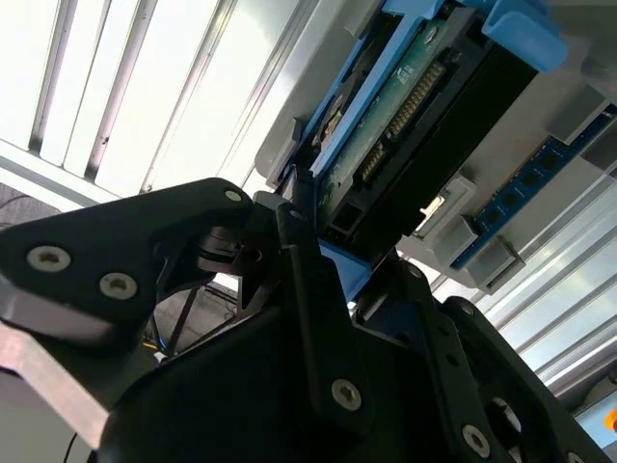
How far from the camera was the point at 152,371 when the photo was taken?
2.42 inches

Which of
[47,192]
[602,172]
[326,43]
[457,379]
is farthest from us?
[47,192]

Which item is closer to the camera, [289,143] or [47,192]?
[289,143]

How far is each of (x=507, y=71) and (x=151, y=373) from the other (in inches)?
4.14

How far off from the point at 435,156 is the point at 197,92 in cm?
18.8

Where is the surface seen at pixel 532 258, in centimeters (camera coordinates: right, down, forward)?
(18.2, 2.3, 30.7)

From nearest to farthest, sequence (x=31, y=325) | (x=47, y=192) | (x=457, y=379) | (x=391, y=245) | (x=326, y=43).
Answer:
(x=31, y=325)
(x=457, y=379)
(x=391, y=245)
(x=326, y=43)
(x=47, y=192)

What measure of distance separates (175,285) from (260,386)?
0.141 ft

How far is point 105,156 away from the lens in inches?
10.73

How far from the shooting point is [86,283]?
6.4 cm

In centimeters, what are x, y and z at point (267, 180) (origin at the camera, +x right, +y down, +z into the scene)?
(-2.7, -3.4, 26.4)

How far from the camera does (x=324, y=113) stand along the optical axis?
20.0cm

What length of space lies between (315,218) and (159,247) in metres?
0.060

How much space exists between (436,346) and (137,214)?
0.074 metres

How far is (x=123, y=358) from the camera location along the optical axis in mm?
65

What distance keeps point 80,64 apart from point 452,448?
282 millimetres

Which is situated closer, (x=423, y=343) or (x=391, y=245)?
(x=423, y=343)

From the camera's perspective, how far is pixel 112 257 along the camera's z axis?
0.072m

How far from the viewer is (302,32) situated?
0.227 metres

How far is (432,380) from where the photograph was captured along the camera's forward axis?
79 mm

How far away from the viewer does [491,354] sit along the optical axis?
0.344ft

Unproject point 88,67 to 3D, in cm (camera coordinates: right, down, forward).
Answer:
(-13.9, -10.4, 24.1)

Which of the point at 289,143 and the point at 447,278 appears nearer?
the point at 289,143
